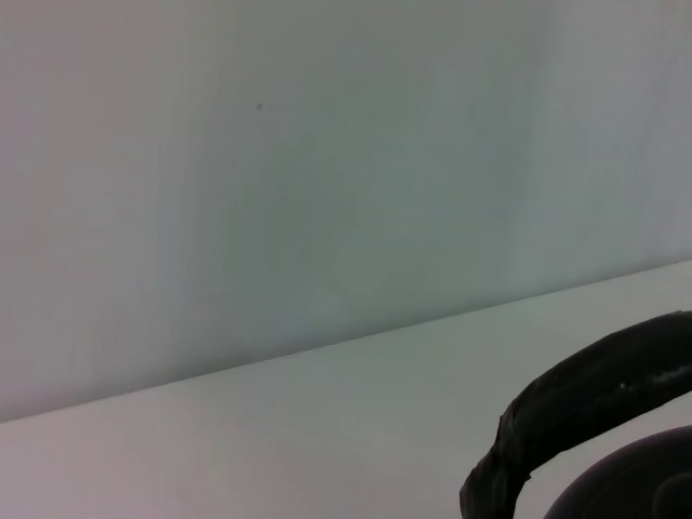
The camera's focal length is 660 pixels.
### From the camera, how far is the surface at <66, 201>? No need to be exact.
13 in

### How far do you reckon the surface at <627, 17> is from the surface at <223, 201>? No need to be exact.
14 in

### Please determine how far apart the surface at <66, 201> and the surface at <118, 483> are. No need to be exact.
5 in

